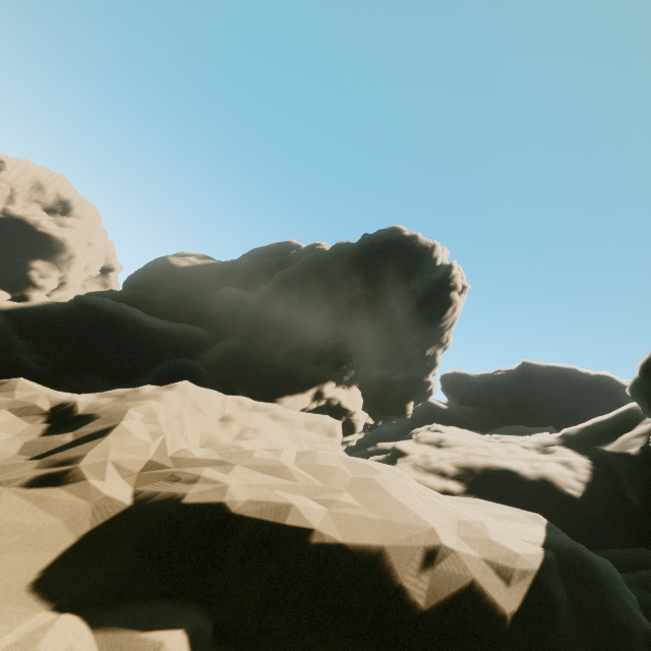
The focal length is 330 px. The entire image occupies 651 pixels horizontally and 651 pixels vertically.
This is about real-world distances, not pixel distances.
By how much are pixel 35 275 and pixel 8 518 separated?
97.2 meters

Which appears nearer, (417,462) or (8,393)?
(8,393)

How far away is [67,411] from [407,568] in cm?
534

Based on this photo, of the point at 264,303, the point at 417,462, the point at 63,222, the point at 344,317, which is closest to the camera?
the point at 417,462

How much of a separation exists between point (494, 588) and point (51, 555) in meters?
4.30

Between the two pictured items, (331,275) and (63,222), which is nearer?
(331,275)

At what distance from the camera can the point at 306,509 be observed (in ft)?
11.8

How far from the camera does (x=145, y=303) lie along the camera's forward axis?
39250mm

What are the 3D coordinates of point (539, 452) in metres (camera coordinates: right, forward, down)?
(18.78, 28.55, 11.11)

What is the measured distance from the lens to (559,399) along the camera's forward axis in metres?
49.2

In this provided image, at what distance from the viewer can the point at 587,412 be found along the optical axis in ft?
154

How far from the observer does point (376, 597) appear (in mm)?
3023

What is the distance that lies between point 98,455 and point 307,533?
280 cm

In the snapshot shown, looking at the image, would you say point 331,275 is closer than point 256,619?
No

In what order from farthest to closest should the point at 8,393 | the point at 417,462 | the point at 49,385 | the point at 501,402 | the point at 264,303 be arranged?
the point at 501,402 > the point at 264,303 > the point at 417,462 > the point at 49,385 > the point at 8,393

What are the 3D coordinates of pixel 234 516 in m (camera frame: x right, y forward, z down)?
(-0.98, 3.50, 2.05)

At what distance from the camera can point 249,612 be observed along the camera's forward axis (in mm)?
2949

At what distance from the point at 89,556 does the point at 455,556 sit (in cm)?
367

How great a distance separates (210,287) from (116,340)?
55.8ft

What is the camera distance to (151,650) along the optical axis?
2.47 metres

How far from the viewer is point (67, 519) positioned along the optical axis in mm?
3465

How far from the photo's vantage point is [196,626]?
275cm

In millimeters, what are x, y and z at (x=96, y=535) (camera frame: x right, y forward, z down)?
(-2374, 3369, 2174)
